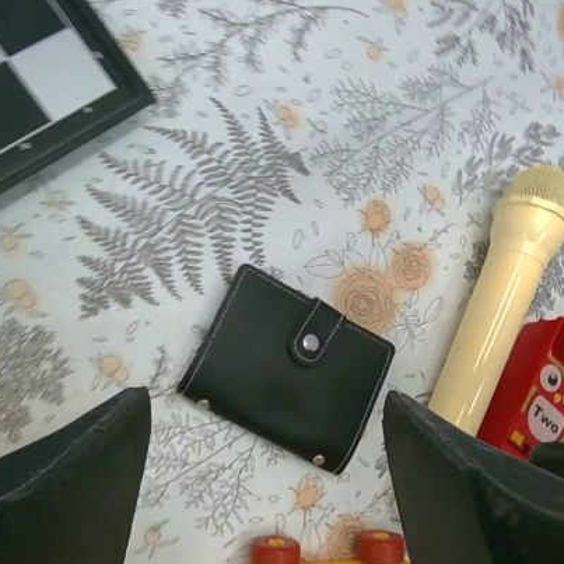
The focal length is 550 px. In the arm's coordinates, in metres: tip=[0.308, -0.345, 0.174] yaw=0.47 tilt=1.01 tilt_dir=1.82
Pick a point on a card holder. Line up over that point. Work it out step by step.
Card holder: pixel (280, 367)
Where the gripper would land: (172, 396)
Offset right in the picture ~ 0.056 m
Offset up in the picture ~ 0.017 m
Picture right, in the arm's axes = (cos(yaw), sin(yaw)) = (cos(0.47), sin(0.47)) = (0.892, 0.453)
Picture up, in the arm's axes = (-sin(yaw), cos(yaw)) = (-0.453, 0.892)
Move = offset right * picture right + offset up * picture up = 0.056 * (0.892, 0.453) + 0.017 * (-0.453, 0.892) = (0.042, 0.041) m
New position = tip + move = (0.308, -0.345) + (0.042, 0.041) = (0.350, -0.304) m
Length of the move = sqrt(0.042**2 + 0.041**2) = 0.059 m
Already lined up (within 0.02 m)? 0.059 >= 0.02, so no
